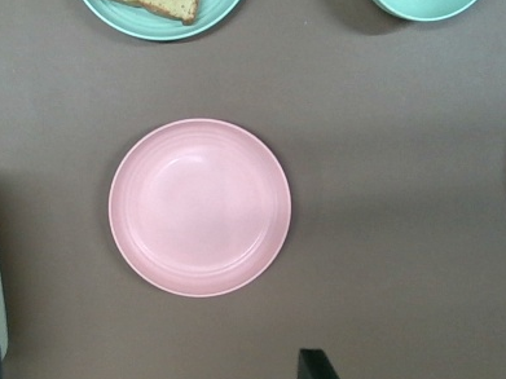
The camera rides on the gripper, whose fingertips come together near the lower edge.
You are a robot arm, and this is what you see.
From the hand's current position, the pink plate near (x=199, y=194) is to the right.
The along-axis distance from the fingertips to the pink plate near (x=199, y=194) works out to 15.8 inches.
